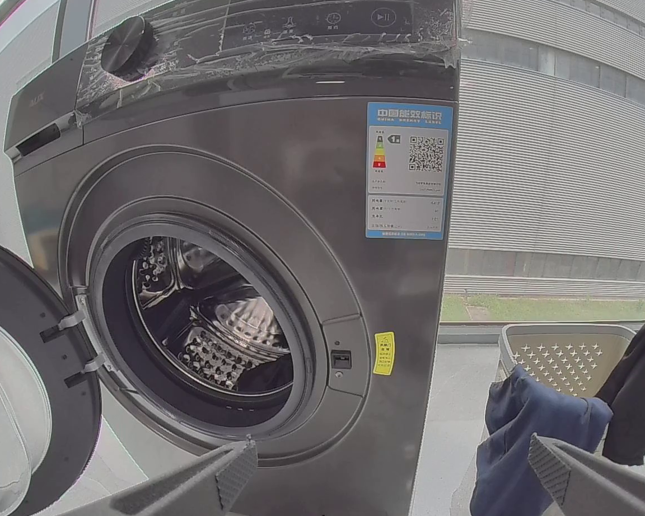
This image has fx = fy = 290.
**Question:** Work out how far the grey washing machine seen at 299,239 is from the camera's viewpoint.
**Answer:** 26.5 cm.

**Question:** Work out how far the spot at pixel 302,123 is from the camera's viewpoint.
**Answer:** 22.7 cm.

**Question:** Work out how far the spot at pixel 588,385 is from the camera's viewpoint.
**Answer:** 49.4 cm.

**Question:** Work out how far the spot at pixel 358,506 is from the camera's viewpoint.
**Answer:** 39.3 cm.

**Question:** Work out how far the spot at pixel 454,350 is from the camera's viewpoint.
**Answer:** 98.3 cm.

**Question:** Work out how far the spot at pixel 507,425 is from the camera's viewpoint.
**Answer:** 35.8 cm.

